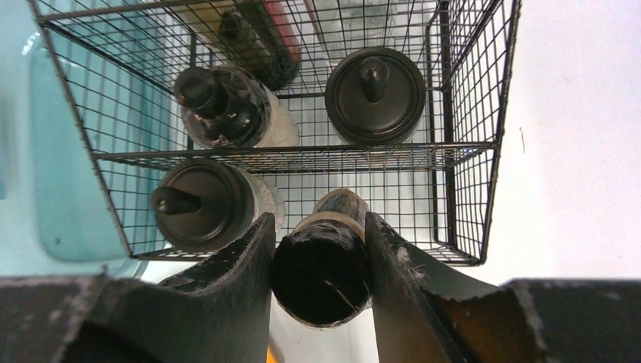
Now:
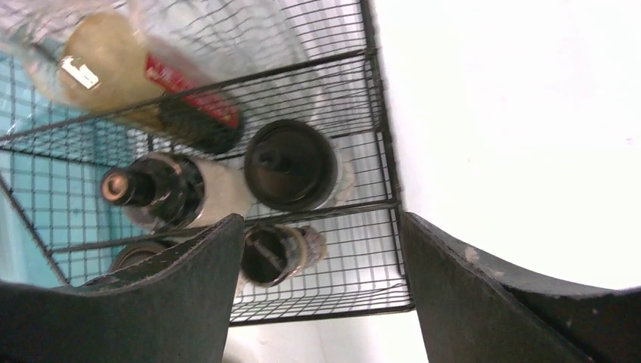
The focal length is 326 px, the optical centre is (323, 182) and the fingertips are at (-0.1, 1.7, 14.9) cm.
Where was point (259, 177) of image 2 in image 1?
[340, 104]
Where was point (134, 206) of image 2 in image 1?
[200, 118]
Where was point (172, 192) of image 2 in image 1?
[239, 112]
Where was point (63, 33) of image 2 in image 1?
out of view
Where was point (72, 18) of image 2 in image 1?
out of view
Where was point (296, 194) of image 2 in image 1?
[379, 126]
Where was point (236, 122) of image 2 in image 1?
[297, 57]
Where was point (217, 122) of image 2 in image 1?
[279, 53]
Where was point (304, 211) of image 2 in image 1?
[372, 150]
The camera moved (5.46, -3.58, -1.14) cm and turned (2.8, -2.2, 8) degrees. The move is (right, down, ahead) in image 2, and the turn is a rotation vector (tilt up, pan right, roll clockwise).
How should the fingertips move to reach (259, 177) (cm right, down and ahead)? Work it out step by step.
Same point in image 1: (340, 104)
Lens distortion: small
Corrected for the turn = (340, 104) rotated by (-2.8, 2.2, -8) degrees = (342, 118)
Parallax in x = 342 − 259 = 83 px
Pixels from centre = 342 − 323 = 19 px
Depth = (focal length × move right − pixels from centre × move ahead) ÷ parallax = (326 × 5.46 − 19 × (-1.14)) ÷ 83 = (1779.96 − (-21.66)) ÷ 83 = 1801.62 ÷ 83 = 21.7 cm
Right of the camera = (x − centre x) × depth ÷ focal length = (259 − 323) × 21.7 ÷ 326 = -4.3 cm
Down from the camera = (y − centre y) × depth ÷ focal length = (177 − 182) × 21.7 ÷ 326 = -0.3 cm
Offset = (right, down, depth) − fingertips = (-4.3, -0.3, 21.7) − (-0.1, 1.7, 14.9) = (-4.2, -2.0, 6.8) cm
Between the fingers? no
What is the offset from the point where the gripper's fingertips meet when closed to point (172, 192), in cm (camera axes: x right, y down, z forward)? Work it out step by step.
Same point in image 1: (239, 112)
Lens distortion: small
Corrected for the turn = (239, 112) rotated by (-2.8, 2.2, -8) degrees = (245, 140)
Parallax in x = 245 − 172 = 73 px
Pixels from centre = 245 − 323 = -78 px
Depth = (focal length × move right − pixels from centre × move ahead) ÷ parallax = (326 × 5.46 − (-78) × (-1.14)) ÷ 73 = (1779.96 − 88.92) ÷ 73 = 1691.04 ÷ 73 = 23.2 cm
Right of the camera = (x − centre x) × depth ÷ focal length = (172 − 323) × 23.2 ÷ 326 = -10.7 cm
Down from the camera = (y − centre y) × depth ÷ focal length = (192 − 182) × 23.2 ÷ 326 = 0.7 cm
Offset = (right, down, depth) − fingertips = (-10.7, 0.7, 23.2) − (-0.1, 1.7, 14.9) = (-10.6, -1.0, 8.3) cm
Between the fingers? no
